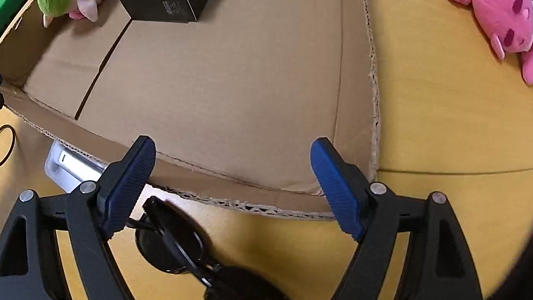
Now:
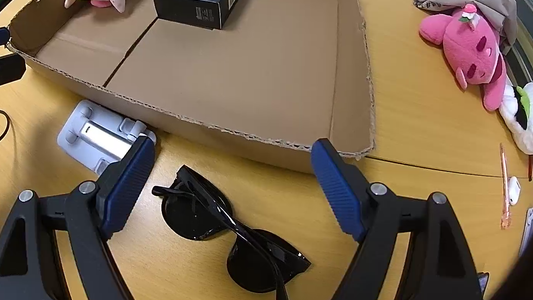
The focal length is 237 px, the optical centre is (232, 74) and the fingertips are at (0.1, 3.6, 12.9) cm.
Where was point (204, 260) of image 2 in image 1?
[180, 292]
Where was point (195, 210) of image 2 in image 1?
[168, 243]
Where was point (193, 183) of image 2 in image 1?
[164, 217]
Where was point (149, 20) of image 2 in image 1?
[123, 25]
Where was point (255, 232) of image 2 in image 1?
[232, 271]
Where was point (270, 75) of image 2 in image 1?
[253, 70]
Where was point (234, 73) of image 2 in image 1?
[210, 74]
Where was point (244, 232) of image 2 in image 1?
[220, 268]
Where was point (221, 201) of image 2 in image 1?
[197, 234]
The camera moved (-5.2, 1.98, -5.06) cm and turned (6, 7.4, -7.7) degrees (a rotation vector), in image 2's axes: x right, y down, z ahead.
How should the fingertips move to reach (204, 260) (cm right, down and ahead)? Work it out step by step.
In image 1: (180, 292)
Lens distortion: too large to triangulate
Estimated depth ~ 14.7 cm
Right of the camera ~ -2.3 cm
Down from the camera ~ 15.1 cm
From the fingertips = (right, down, depth) - fingertips = (-2.3, 15.1, 14.7) - (0.1, 3.6, 12.9) = (-2.4, 11.5, 1.8) cm
Would the fingertips close on that exact spot? no
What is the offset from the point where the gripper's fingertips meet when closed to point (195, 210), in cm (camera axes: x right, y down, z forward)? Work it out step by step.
In image 1: (168, 243)
Lens distortion: too large to triangulate
Estimated depth ~ 16.6 cm
Right of the camera ~ -3.0 cm
Down from the camera ~ 11.0 cm
From the fingertips = (right, down, depth) - fingertips = (-3.0, 11.0, 16.6) - (0.1, 3.6, 12.9) = (-3.1, 7.4, 3.7) cm
Would the fingertips close on that exact spot? no
